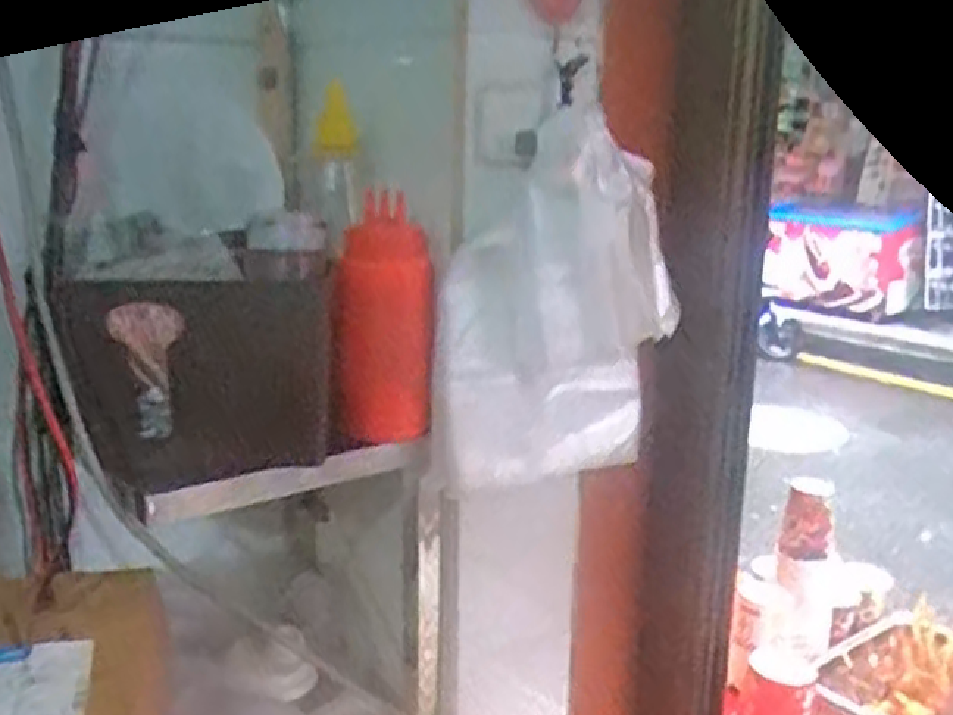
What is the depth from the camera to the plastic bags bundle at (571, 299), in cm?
75.1
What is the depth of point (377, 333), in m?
0.695
